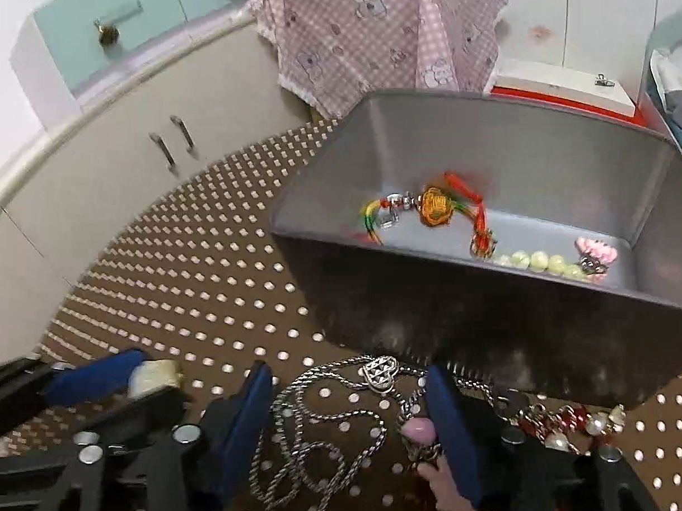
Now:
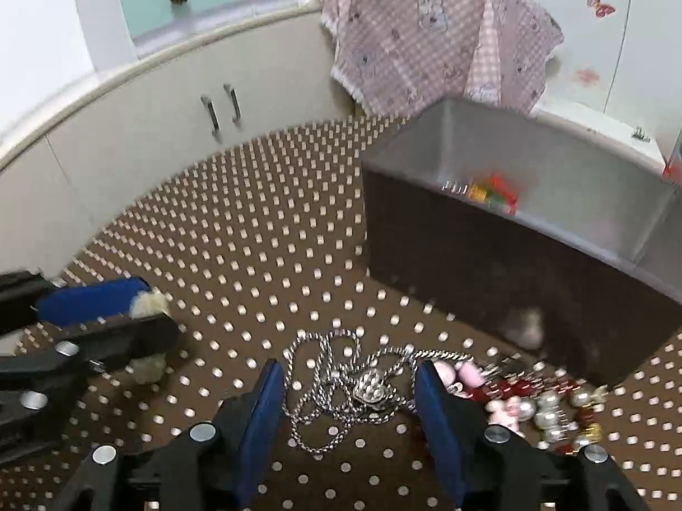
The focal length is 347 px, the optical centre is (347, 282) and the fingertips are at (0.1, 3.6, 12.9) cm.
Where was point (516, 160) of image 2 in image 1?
[476, 151]
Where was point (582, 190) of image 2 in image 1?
[560, 170]
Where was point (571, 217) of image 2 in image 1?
[550, 203]
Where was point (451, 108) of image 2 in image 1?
[379, 106]
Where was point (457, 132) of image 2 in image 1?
[394, 134]
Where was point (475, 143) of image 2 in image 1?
[420, 141]
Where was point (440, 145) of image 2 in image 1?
[376, 152]
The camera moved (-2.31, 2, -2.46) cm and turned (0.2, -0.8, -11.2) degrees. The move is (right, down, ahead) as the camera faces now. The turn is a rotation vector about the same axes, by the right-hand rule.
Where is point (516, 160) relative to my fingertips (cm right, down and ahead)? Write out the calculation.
In image 1: (476, 151)
Lens distortion: too large to triangulate
Estimated depth ≈ 17.4 cm
Right of the camera ≈ 9.8 cm
Down from the camera ≈ -7.1 cm
From the fingertips = (right, down, depth) − fingertips = (9.8, -7.1, 17.4) − (0.1, 3.6, 12.9) = (9.7, -10.7, 4.5) cm
Would closing now pinch that exact spot? no
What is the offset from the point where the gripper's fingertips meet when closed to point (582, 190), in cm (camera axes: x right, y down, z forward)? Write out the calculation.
In image 1: (560, 170)
Lens distortion: too large to triangulate
Estimated depth ≈ 15.7 cm
Right of the camera ≈ 13.2 cm
Down from the camera ≈ -5.2 cm
From the fingertips = (right, down, depth) − fingertips = (13.2, -5.2, 15.7) − (0.1, 3.6, 12.9) = (13.1, -8.8, 2.8) cm
Would closing now pinch that exact spot? no
